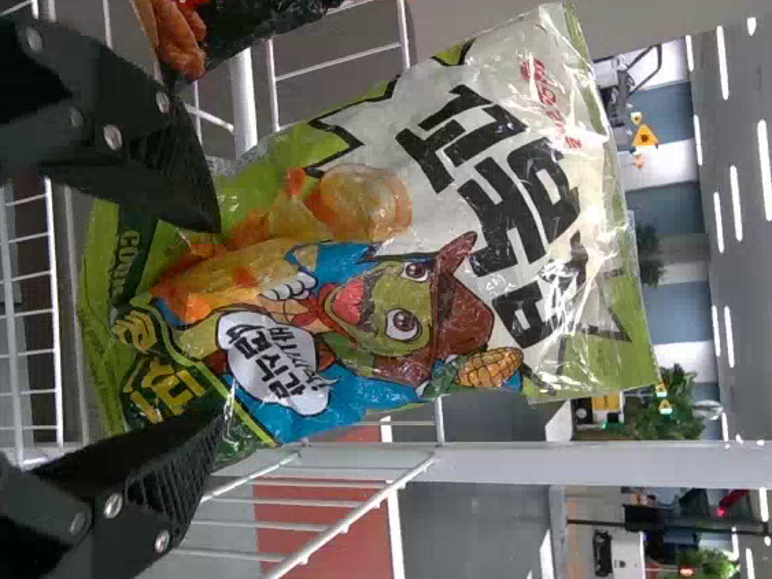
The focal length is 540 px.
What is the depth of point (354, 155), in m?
0.213
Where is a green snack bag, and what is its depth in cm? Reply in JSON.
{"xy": [423, 240], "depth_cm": 19.6}
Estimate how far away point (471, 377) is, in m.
0.219
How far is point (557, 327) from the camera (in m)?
0.235
